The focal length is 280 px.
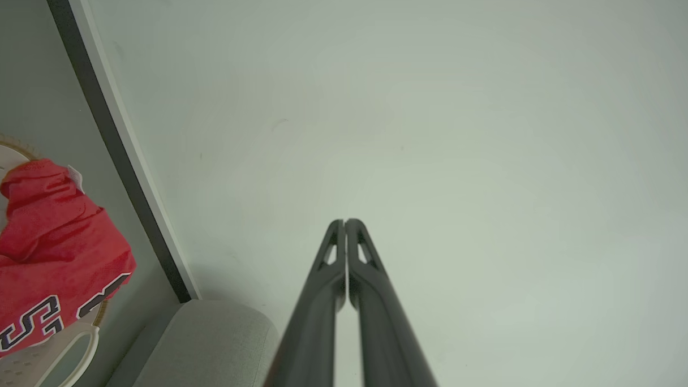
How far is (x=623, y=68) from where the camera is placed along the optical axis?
0.48m

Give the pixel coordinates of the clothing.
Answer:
[44, 262]

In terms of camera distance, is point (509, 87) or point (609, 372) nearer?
point (509, 87)

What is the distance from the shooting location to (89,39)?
18.04 inches

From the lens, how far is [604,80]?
19.54 inches

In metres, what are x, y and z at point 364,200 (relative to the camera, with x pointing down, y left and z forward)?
(0.017, -0.046, 0.632)

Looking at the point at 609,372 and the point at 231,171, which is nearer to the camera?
the point at 231,171

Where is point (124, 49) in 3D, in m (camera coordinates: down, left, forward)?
(-0.258, 0.391, 0.477)

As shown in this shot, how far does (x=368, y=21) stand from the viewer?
1.498ft

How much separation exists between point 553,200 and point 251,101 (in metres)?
0.69

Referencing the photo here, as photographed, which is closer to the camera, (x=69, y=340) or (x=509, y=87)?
(x=69, y=340)

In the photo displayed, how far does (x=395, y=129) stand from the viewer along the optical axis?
1.798 ft

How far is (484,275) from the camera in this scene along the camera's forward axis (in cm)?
74.9

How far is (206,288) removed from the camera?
0.80 meters

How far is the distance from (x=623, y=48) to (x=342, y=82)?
0.49m

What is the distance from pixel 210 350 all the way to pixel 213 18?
638mm

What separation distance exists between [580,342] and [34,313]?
1384mm

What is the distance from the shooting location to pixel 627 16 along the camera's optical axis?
0.45 metres
